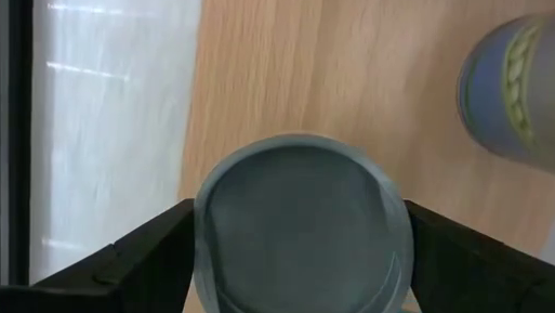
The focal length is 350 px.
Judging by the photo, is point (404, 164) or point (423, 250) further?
point (404, 164)

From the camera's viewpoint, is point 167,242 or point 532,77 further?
point 532,77

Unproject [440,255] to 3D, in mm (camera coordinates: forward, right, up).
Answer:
(83, 38, -23)

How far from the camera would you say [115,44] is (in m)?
0.221

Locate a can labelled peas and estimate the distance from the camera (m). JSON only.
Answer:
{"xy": [550, 86], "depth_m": 0.110}

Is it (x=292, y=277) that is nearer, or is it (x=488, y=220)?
(x=292, y=277)

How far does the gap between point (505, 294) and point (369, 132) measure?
11.9 centimetres

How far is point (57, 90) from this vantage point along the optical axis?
23.1cm

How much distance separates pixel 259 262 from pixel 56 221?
219 mm

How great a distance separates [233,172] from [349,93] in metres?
0.096

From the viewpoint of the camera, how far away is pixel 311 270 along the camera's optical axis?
4.09 inches

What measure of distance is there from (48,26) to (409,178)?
9.49 inches

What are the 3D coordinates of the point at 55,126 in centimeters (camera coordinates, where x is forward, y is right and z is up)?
(23.7, -15.4, 2.1)

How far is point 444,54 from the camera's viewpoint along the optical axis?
6.60 inches

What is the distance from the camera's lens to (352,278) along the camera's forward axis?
0.102 meters

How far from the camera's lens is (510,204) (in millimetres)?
181

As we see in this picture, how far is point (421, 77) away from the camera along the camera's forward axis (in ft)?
0.560

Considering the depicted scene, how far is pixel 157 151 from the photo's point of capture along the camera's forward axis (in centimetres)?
23.5
